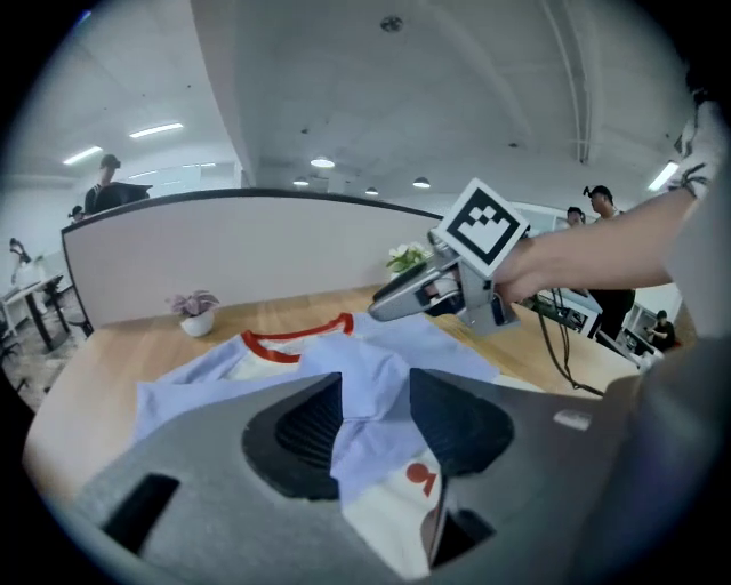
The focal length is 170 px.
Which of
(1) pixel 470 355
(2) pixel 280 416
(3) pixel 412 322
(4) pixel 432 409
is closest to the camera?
(2) pixel 280 416

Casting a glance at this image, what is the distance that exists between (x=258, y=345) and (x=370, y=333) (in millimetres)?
187

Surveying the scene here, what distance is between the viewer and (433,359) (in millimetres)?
249

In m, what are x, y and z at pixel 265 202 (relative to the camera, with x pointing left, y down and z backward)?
(0.224, -0.183, -0.307)

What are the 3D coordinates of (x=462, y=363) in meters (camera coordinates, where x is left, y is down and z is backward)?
(-0.139, 0.115, -0.240)

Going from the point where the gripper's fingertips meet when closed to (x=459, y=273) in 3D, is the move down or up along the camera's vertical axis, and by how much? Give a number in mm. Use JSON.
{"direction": "up", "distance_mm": 69}

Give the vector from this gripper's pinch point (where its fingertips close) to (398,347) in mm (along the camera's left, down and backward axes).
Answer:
(-34, 41, -161)

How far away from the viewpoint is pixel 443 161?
13.596ft

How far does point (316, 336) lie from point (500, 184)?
596.3 cm

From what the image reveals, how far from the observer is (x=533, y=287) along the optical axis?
0.504 ft

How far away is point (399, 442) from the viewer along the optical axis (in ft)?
0.438

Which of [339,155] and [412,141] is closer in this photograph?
[412,141]

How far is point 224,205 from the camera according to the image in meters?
0.262

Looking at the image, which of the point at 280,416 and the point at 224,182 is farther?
the point at 224,182

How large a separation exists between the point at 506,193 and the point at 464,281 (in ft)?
19.552

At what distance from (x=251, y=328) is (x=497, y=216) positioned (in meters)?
0.390

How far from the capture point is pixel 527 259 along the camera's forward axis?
0.142 meters

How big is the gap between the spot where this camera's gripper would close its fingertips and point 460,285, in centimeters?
11.3

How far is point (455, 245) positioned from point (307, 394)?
14.9 cm

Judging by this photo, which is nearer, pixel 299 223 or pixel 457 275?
pixel 457 275

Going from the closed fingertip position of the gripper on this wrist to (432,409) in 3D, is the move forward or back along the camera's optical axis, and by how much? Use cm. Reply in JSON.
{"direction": "back", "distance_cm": 3.2}

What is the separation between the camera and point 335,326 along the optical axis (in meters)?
0.314

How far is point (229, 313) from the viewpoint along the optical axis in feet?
1.011

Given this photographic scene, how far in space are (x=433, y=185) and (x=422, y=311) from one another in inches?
244.22

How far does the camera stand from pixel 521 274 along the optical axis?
0.152 m

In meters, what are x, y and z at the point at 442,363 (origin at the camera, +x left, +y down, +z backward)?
(-0.106, 0.112, -0.240)

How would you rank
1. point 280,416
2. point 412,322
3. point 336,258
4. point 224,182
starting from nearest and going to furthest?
point 280,416
point 412,322
point 336,258
point 224,182
